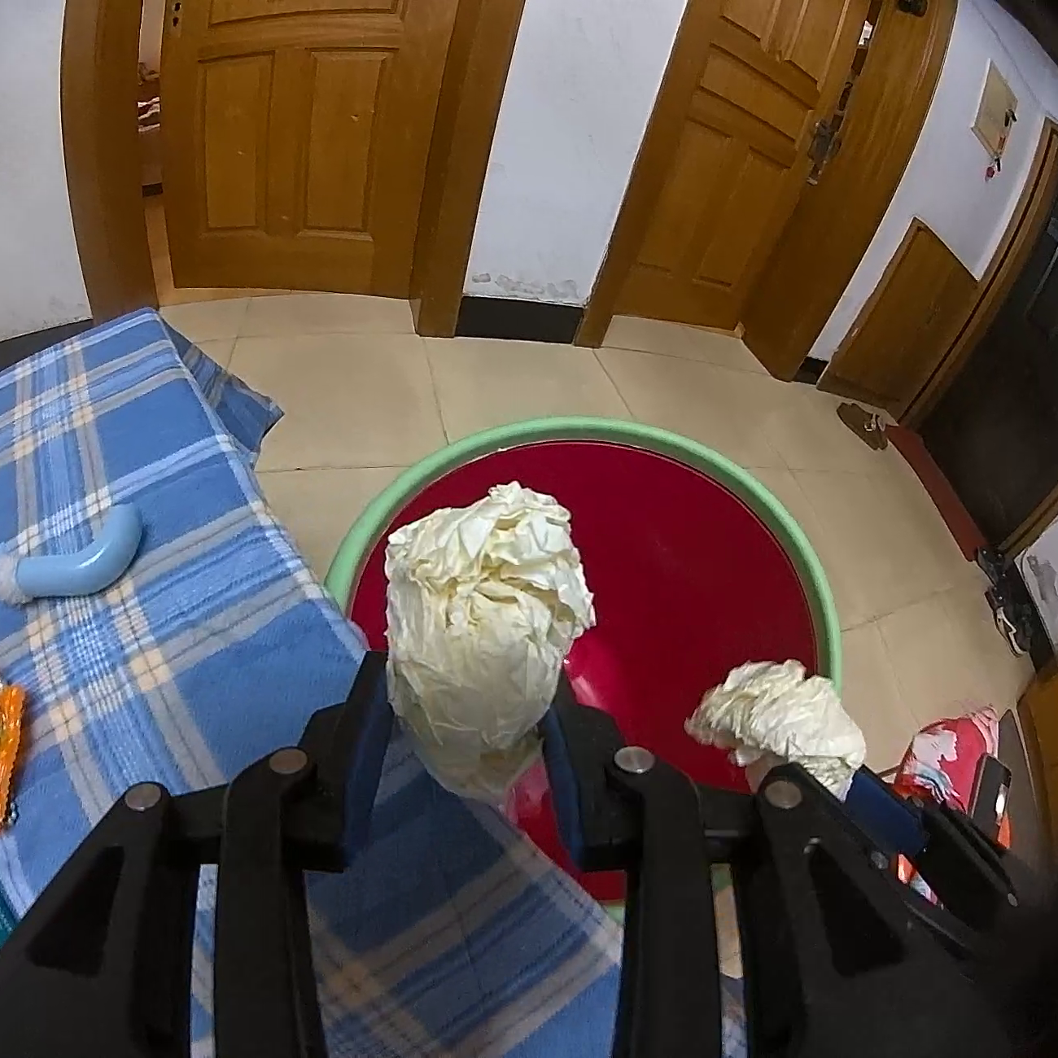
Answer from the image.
* **true width of the tissue at pixel x=488, y=601:** 4 centimeters
